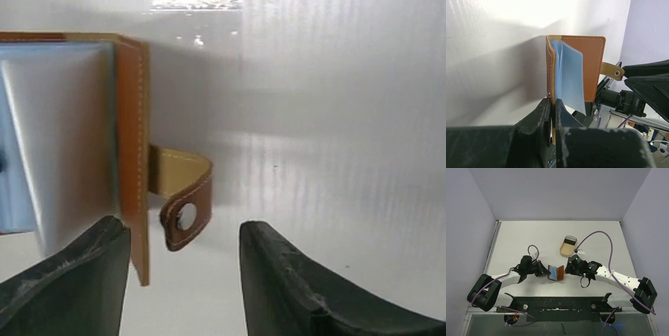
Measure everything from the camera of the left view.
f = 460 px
range the snap strap at [183, 204] to point [45, 169]: 0.064 metres
deeper of the snap strap at [183, 204] and point [234, 83]: point [234, 83]
point [109, 311] distance from viewpoint: 0.117 metres
depth at point [117, 234]: 0.128 metres
distance from camera to point [319, 146]: 0.231 metres
depth at point [55, 238]: 0.211 metres
